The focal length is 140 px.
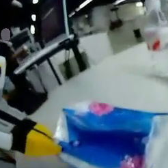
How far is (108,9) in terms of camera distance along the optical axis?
5.00 meters

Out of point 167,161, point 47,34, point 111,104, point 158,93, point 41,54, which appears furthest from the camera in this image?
point 47,34

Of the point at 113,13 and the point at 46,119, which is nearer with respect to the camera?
the point at 46,119

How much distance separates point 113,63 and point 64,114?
354 mm

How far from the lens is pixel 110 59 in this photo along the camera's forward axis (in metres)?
0.58

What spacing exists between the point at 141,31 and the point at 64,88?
189.08 inches

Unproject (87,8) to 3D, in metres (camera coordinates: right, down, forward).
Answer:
(-0.143, -2.930, 5.179)

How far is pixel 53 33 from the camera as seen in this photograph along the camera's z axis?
66.8 centimetres

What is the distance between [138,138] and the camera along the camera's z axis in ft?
0.43

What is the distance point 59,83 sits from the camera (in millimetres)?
1643

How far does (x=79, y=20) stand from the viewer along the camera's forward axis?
5378mm

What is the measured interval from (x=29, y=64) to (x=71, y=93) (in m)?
0.21

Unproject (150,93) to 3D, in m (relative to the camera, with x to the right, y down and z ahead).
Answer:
(0.128, 0.016, 0.258)

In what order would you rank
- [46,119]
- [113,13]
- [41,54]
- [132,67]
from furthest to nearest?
[113,13] > [41,54] > [132,67] > [46,119]

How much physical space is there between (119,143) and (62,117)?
0.09 meters

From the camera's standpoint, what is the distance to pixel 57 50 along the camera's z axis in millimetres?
586

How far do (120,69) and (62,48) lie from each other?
283 millimetres

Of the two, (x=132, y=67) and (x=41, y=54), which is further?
(x=41, y=54)

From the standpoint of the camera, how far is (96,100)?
1.070 ft

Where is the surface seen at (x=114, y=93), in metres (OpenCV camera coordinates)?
(0.068, 0.021, 0.318)

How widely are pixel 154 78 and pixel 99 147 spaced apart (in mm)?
225

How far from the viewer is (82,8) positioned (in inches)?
204.22

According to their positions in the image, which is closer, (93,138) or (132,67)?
(93,138)
